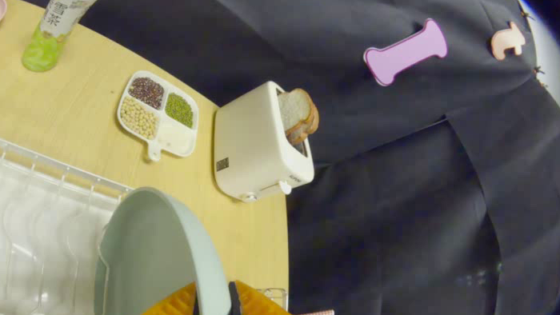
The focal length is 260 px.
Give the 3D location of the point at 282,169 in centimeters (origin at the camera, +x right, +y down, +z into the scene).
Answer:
(0.5, 2.1, 42.1)

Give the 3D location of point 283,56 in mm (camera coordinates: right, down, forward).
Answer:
(23, -294, 610)

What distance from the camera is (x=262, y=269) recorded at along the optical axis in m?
0.500

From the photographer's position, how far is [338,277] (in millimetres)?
787

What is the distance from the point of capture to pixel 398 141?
0.937m

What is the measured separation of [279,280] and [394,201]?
52.8cm

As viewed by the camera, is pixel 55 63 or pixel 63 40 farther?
pixel 55 63

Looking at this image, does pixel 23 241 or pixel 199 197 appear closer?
pixel 23 241

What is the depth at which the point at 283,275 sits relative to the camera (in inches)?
21.39

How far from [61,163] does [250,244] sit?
1.337 ft

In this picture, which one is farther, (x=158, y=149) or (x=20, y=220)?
(x=158, y=149)

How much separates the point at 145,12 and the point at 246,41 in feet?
0.805

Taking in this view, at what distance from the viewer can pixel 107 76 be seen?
382mm

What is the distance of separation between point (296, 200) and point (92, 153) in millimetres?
843

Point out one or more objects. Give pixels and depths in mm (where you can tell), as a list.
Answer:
- plate (155, 258)
- wooden table (58, 114): 263 mm

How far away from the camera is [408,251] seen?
72.1 cm

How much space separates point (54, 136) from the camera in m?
0.247

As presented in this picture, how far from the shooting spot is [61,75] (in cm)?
28.2
